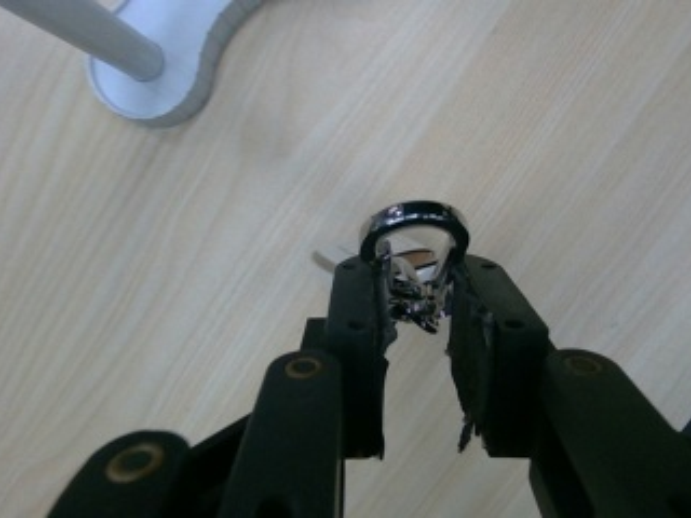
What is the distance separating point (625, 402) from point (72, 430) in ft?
0.933

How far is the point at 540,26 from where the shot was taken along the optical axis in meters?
0.219

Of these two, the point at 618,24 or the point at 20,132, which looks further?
the point at 20,132

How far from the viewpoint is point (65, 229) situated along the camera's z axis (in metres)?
0.258

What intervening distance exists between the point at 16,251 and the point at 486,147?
0.254 metres

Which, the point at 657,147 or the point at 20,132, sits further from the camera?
the point at 20,132

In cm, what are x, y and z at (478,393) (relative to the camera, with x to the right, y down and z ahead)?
(2.3, 2.3, 8.0)

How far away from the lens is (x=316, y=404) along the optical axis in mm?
64

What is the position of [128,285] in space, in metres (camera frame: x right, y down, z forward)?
(-0.114, 0.014, 0.255)

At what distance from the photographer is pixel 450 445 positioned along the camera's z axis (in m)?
0.235

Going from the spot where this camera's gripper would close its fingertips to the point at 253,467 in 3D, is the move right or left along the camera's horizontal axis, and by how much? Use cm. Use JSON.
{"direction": "left", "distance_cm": 2.8}

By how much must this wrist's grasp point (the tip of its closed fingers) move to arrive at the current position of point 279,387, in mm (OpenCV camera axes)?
(-27, 11, -45)

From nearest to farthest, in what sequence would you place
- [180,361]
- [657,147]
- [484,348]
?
1. [484,348]
2. [657,147]
3. [180,361]

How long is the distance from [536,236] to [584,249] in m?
0.024

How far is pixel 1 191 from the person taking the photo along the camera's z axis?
0.263 meters

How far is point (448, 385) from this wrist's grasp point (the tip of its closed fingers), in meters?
0.137

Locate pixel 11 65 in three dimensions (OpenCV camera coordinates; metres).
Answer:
(-0.175, -0.102, 0.258)

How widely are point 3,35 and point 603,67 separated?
307 mm

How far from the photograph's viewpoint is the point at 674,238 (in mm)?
214

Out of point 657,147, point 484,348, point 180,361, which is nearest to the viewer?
point 484,348

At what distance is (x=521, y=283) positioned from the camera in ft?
0.740

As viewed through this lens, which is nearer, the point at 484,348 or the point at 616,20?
the point at 484,348

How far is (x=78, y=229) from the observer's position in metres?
0.257

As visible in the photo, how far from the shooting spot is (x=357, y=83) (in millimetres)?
232

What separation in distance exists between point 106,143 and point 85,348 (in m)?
0.110

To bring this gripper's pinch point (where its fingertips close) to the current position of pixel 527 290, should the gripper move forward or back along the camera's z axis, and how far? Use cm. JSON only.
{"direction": "forward", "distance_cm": 11.3}
